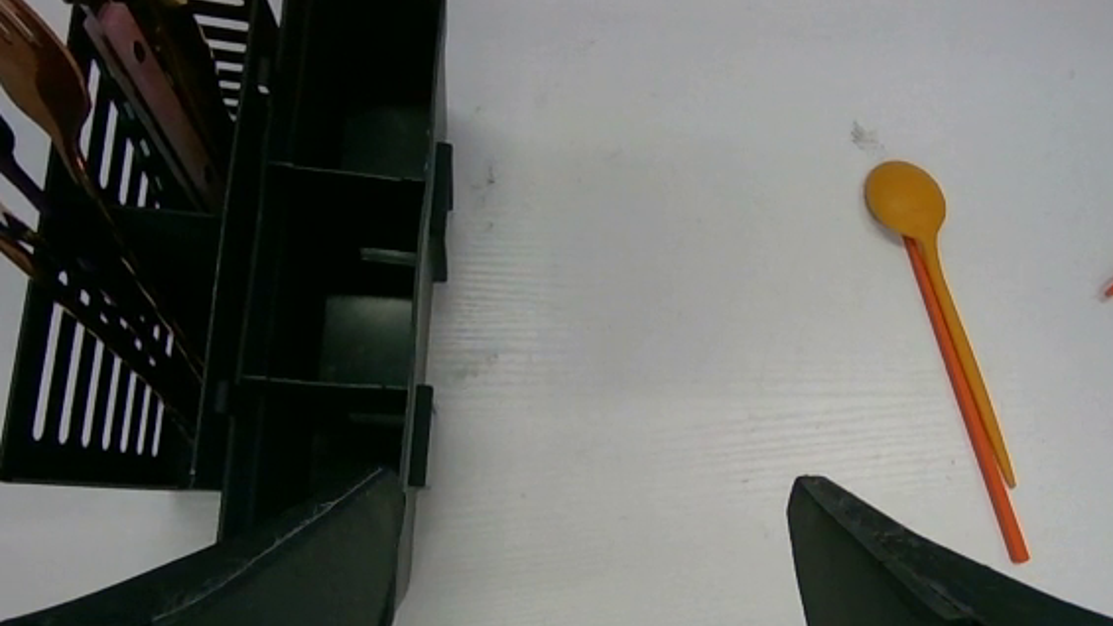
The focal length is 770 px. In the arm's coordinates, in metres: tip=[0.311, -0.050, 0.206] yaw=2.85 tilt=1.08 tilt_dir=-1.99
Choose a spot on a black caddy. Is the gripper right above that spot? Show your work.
Black caddy: pixel (335, 213)
Spot straight below the gripper: (512, 517)
Offset right in the picture ≈ -0.072 m
Offset up in the picture ≈ 0.104 m
Picture right, in the arm's axes = (cos(yaw), sin(yaw)) = (cos(2.85), sin(2.85)) = (-0.958, 0.287)
Picture up, in the arm's axes = (-sin(yaw), cos(yaw)) = (-0.287, -0.958)
Move = offset right · picture right + offset up · picture up = -0.072 · (-0.958, 0.287) + 0.104 · (-0.287, -0.958) = (0.039, -0.120) m
New position = tip + move = (0.311, -0.050) + (0.039, -0.120) = (0.350, -0.170) m
Length of the move = √(0.039² + (-0.120)²) = 0.126 m
Lined up (within 0.02 m)? 0.126 ≥ 0.02, so no
